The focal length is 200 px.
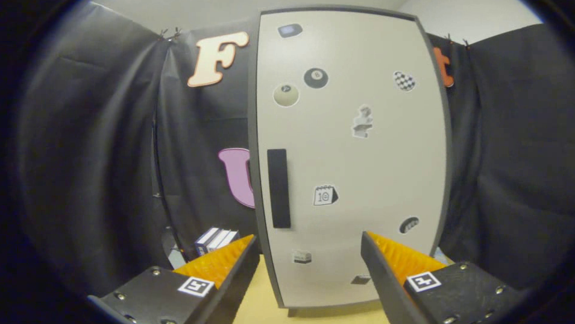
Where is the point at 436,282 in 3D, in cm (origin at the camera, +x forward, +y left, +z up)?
(5.6, -6.8, -6.8)

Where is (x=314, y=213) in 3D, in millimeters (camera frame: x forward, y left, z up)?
(348, -47, -109)

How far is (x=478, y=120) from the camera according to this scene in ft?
2.268

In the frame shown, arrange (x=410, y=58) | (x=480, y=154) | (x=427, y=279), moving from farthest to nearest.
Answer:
(x=480, y=154) → (x=410, y=58) → (x=427, y=279)

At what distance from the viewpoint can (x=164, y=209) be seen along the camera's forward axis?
870mm

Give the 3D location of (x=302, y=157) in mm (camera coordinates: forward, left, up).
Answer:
(337, -26, 8)

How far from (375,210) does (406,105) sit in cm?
23.5

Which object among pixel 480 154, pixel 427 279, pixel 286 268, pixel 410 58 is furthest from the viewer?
pixel 480 154

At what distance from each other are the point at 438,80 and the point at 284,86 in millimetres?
320

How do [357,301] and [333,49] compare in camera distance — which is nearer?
[333,49]

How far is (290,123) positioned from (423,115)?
25.3cm

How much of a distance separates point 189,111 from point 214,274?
914mm

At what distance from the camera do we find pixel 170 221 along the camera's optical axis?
0.891 metres

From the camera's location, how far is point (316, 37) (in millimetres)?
309

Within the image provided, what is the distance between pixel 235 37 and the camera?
75.0 cm

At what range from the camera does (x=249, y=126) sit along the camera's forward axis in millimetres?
339

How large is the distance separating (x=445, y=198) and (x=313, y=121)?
0.332m

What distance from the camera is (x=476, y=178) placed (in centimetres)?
73.7

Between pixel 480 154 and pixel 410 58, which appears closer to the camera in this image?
pixel 410 58

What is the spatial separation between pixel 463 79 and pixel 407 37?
0.849 metres

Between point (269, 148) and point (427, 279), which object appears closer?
point (427, 279)

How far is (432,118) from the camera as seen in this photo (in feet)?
0.978

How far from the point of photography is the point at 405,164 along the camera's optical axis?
0.316 meters
